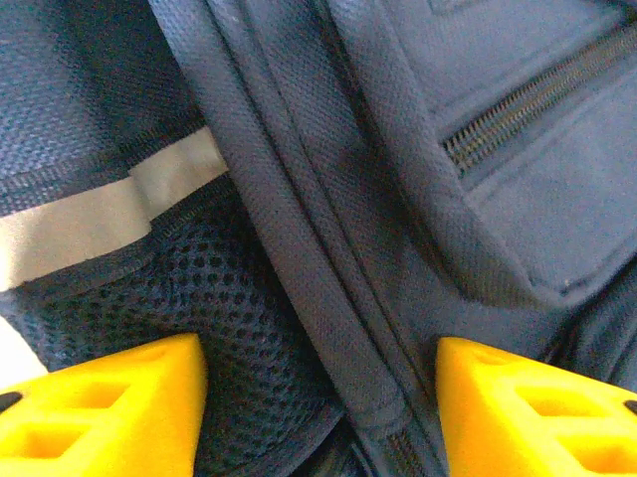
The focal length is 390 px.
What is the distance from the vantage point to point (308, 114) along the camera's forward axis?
7.7 centimetres

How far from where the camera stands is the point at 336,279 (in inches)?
3.27

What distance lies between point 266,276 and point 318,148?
0.030 m

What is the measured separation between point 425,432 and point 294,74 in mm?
87

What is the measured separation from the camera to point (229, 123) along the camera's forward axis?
0.074 meters

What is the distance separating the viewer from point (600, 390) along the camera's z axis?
0.066m

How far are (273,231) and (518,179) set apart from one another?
0.227 feet

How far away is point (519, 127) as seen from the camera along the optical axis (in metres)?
0.105

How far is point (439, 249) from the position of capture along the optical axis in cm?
8.8

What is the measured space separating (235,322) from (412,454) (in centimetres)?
5.4

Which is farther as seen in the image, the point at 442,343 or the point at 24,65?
the point at 442,343

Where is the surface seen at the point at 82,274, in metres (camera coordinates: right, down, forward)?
(-0.042, 0.007, 0.070)

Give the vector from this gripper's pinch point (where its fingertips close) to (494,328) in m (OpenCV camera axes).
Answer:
(0.049, -0.004, 0.014)

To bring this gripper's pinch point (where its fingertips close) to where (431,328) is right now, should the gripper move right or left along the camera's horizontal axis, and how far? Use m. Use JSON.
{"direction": "right", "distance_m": 0.027}

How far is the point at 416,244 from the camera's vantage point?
9.2 centimetres

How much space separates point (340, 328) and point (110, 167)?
0.182 feet

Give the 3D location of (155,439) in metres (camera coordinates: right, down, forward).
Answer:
(-0.029, 0.036, 0.068)

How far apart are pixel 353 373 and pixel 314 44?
70mm

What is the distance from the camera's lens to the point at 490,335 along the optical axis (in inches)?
4.29

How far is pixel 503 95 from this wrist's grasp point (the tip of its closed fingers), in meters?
0.084

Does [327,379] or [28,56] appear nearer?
[28,56]

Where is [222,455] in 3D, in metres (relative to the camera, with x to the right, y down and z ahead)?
(-0.021, 0.049, 0.087)

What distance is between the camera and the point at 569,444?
0.186ft
